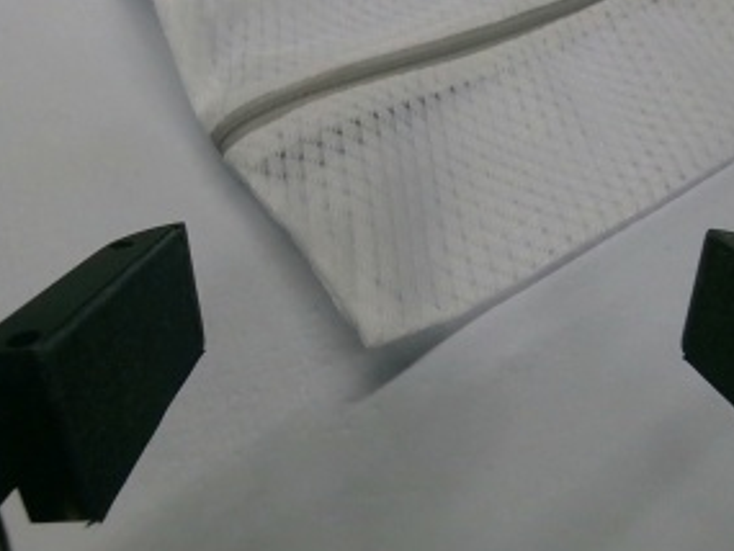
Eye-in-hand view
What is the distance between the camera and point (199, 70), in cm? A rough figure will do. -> About 20 cm.
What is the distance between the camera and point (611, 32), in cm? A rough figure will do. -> About 20 cm.
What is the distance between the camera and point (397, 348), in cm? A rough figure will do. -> About 14 cm.
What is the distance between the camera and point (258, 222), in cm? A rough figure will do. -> About 17 cm.
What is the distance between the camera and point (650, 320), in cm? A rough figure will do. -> About 14 cm.
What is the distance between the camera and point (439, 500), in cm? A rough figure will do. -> About 12 cm.
